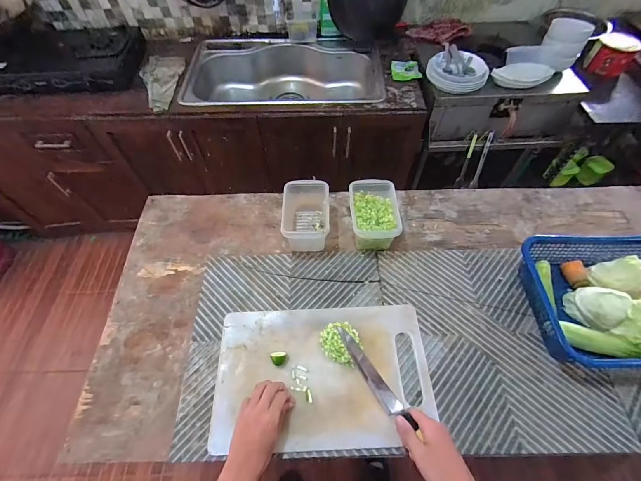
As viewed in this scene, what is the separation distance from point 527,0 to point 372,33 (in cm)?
71.0

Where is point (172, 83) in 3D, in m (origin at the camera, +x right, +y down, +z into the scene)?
(-0.621, -0.659, 1.318)

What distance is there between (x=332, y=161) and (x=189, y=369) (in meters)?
0.99

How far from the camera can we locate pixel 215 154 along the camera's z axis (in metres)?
1.38

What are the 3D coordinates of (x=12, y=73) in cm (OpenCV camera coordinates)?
(-124.9, -67.8, 127.6)

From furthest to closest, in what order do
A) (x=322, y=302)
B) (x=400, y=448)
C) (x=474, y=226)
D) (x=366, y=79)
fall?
(x=366, y=79), (x=474, y=226), (x=322, y=302), (x=400, y=448)

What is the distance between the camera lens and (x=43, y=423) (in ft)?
4.50

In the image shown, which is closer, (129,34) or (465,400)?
(465,400)

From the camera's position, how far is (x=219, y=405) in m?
0.57

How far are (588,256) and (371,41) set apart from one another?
118.8 cm

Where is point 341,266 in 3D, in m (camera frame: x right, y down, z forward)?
(0.049, 0.060, 0.720)

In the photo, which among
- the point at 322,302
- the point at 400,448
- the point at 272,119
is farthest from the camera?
the point at 272,119

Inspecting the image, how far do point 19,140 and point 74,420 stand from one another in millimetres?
1500

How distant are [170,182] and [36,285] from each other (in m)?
1.03

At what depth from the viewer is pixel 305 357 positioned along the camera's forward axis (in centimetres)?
61.2

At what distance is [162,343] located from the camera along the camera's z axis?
649 millimetres

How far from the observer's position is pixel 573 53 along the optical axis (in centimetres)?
114.5

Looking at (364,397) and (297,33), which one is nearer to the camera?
(364,397)

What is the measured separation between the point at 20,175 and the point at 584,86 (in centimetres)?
252.0

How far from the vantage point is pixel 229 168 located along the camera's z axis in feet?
4.67

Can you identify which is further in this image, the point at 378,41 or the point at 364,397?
the point at 378,41

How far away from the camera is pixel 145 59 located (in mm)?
1394

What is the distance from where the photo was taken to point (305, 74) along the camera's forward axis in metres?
1.55
